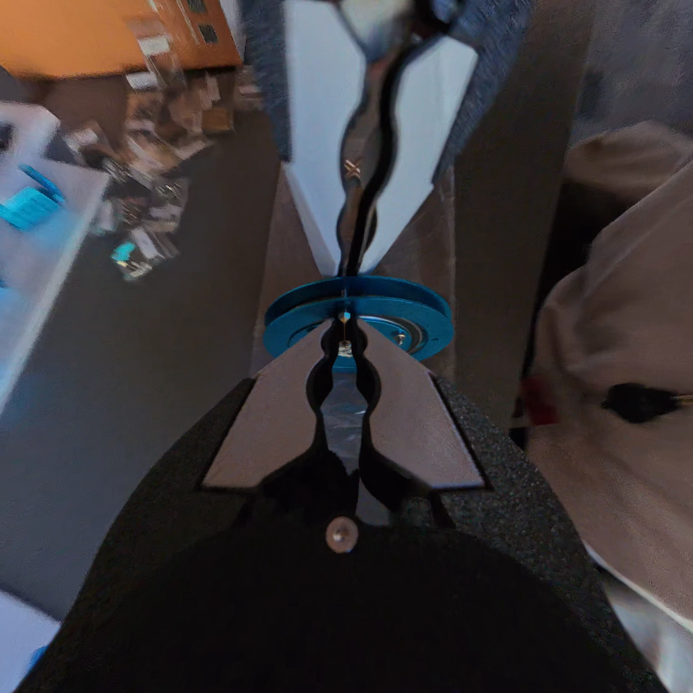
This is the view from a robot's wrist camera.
Estimate depth: the spot at 251,488. Reply in plain English. Answer: Depth: 0.063 m.
The spot at 296,465 is less than 0.2 m from camera, true? Reply YES or NO. Answer: YES
Which one is more in the foreground, the spot at 529,361 or the spot at 474,460? Reply in plain English. Answer: The spot at 474,460 is the nearer one.
Tell me the distance from the camera to the spot at 448,257. Reply in plain English. Answer: The spot at 448,257 sits about 0.269 m away.
